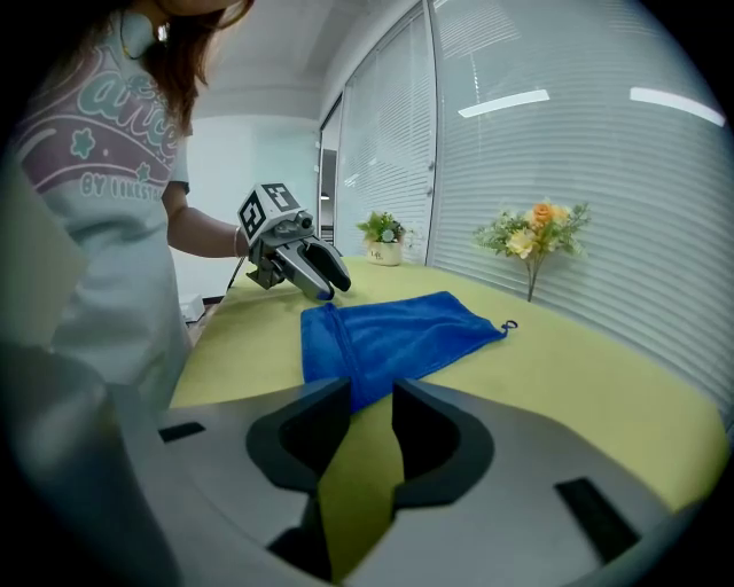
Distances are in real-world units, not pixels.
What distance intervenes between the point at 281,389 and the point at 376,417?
8.0 centimetres

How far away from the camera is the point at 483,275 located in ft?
1.52

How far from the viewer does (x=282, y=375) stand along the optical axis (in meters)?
0.14

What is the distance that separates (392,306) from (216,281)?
256.1 cm

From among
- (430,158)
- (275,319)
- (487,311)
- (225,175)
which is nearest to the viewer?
(275,319)

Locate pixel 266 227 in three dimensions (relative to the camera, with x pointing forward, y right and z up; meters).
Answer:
(0.213, -0.144, 0.091)

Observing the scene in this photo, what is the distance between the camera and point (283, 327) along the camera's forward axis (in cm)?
21.0

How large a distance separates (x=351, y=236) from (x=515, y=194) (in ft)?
3.50

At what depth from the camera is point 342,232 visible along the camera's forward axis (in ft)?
4.58

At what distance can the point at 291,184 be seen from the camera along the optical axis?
6.317ft

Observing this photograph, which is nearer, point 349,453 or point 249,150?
point 349,453

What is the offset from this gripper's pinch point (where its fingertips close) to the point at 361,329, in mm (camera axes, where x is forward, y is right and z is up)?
(93, -3, 10)

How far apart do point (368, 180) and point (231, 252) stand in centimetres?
93.4

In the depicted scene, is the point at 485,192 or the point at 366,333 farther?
the point at 485,192

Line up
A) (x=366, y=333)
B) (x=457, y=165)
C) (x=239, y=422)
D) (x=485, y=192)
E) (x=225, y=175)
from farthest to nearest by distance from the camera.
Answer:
(x=225, y=175) > (x=457, y=165) > (x=485, y=192) > (x=366, y=333) > (x=239, y=422)

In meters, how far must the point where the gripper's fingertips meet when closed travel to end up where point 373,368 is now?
0.05

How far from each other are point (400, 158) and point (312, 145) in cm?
200.2

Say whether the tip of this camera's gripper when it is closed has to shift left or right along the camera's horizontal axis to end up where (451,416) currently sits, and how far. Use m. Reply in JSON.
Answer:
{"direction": "right", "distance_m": 0.039}

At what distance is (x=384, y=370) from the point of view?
15.0 cm

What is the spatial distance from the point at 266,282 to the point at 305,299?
7.7 cm

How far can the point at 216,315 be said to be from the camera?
0.22 m

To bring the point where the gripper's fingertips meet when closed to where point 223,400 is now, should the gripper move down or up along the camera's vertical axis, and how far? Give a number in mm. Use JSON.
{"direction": "down", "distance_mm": 37}

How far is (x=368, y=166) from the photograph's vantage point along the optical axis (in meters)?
0.92

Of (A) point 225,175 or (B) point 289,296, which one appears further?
(A) point 225,175

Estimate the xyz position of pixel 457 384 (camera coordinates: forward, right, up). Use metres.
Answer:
(0.136, 0.078, -0.083)

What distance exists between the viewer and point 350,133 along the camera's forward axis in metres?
1.07

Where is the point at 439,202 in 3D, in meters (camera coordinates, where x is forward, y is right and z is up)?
(0.555, 0.246, 0.322)
